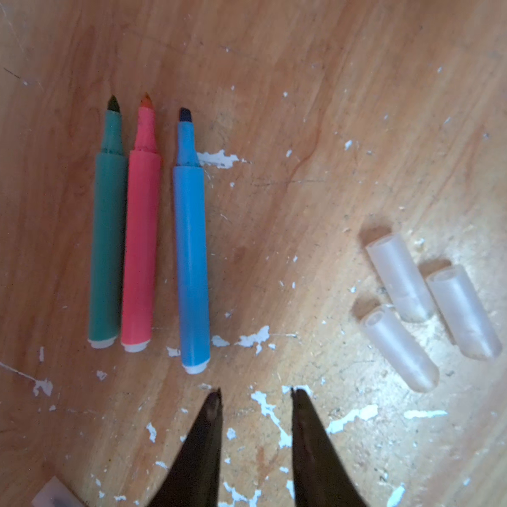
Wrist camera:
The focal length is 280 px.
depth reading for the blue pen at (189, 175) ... 13.5 cm.
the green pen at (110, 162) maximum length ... 12.3 cm.
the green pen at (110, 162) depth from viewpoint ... 14.2 cm.
